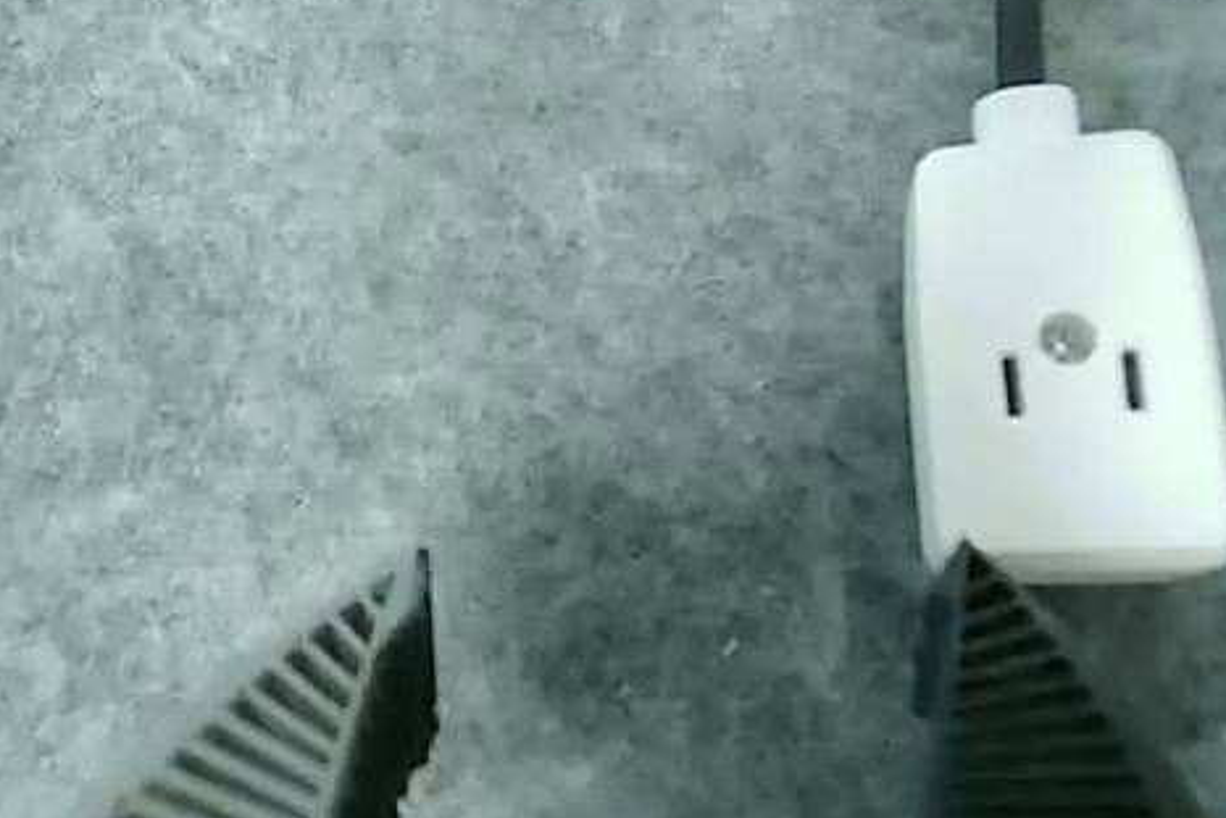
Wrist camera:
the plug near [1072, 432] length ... 5.6 cm
